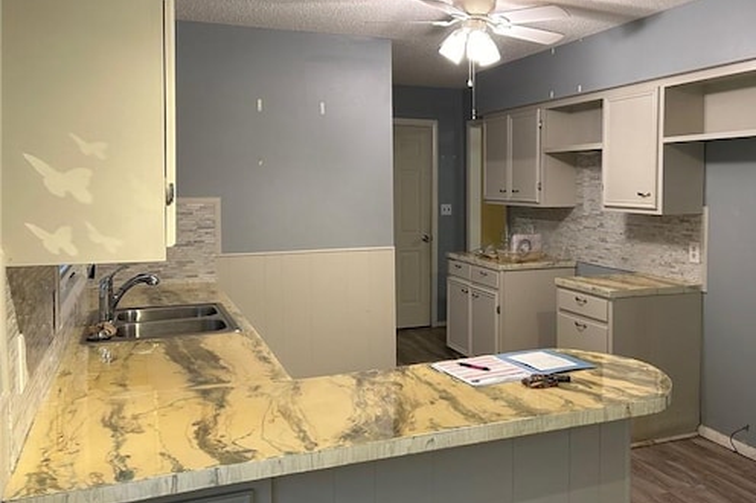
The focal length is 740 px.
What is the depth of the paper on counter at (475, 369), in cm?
208.8
